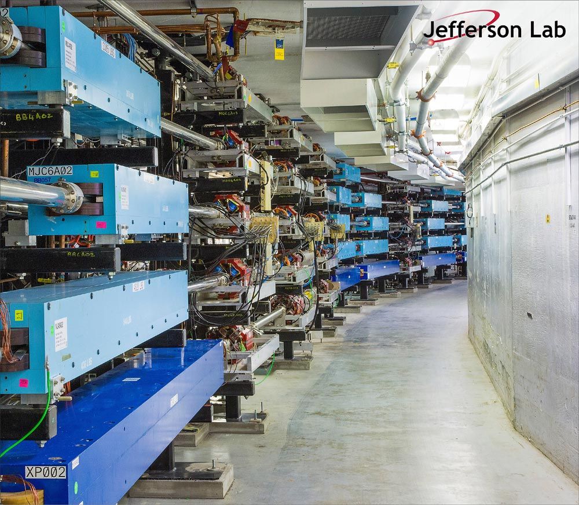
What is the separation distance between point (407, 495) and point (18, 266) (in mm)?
2564

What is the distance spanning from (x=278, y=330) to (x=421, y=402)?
1.93m

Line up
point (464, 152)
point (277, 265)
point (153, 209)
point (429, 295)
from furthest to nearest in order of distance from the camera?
point (429, 295) → point (464, 152) → point (277, 265) → point (153, 209)

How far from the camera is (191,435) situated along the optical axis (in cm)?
468

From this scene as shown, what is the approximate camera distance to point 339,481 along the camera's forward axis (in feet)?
12.9

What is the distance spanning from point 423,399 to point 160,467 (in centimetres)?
285

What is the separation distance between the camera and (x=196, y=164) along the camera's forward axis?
4887mm

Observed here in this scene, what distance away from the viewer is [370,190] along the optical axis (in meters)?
15.5

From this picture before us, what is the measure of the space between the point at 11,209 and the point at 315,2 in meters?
1.97

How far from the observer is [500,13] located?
4121 millimetres

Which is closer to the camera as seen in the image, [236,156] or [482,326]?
[236,156]

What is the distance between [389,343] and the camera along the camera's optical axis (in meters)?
8.74

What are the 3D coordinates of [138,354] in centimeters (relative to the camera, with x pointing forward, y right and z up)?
(384, -92, -62)

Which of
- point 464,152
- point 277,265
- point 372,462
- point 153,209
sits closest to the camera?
point 153,209

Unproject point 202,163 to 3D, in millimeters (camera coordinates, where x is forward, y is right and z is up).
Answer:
(4953, -678, 696)

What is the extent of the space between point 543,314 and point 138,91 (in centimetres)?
296

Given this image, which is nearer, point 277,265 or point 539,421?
point 539,421

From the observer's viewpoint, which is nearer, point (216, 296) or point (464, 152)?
point (216, 296)

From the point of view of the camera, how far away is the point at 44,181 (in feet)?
7.75

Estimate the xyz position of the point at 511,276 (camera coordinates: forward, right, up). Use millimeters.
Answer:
(5082, 1785, -193)

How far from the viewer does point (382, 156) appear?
32.2 ft

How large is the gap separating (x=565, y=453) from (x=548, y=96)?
2.24 m

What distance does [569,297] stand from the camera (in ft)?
12.3
